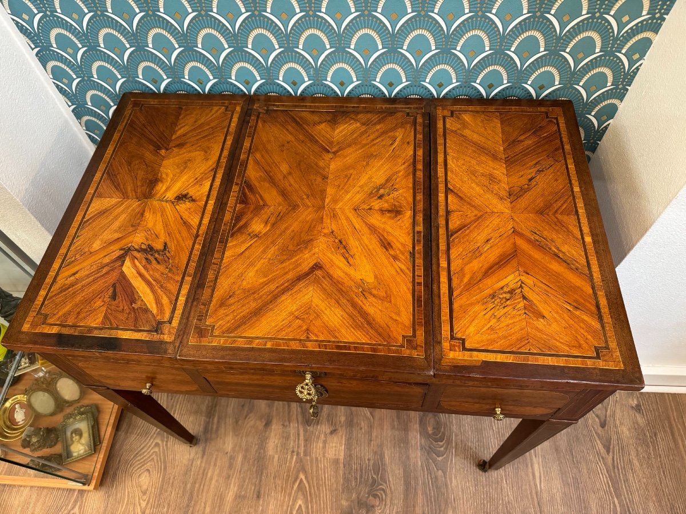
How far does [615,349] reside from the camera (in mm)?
809

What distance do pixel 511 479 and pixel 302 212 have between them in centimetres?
105

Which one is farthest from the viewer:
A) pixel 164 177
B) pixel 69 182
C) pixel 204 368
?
pixel 69 182

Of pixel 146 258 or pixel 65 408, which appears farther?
pixel 65 408

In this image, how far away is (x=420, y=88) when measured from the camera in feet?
3.76

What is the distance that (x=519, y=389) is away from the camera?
2.83 feet

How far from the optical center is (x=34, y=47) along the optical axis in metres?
1.13

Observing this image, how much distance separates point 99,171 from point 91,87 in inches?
12.2

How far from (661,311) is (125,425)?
1.65 m

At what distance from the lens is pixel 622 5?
94 centimetres

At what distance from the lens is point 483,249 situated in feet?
3.01

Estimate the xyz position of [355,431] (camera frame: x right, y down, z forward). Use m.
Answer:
(0.04, 0.57, 1.50)

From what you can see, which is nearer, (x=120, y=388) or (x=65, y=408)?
(x=120, y=388)

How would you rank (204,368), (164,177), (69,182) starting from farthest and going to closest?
(69,182) > (164,177) > (204,368)

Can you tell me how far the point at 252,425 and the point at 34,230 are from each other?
88cm

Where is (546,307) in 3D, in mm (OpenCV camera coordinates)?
(375, 93, 852)

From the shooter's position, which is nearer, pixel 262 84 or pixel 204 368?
pixel 204 368

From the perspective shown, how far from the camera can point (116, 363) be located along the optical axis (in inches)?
36.8

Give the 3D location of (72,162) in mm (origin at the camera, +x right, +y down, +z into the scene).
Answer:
(-793, -278, 1358)

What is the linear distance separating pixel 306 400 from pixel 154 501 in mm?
809

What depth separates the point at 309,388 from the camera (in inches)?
34.8

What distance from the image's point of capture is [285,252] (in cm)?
94

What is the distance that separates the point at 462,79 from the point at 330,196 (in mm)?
446
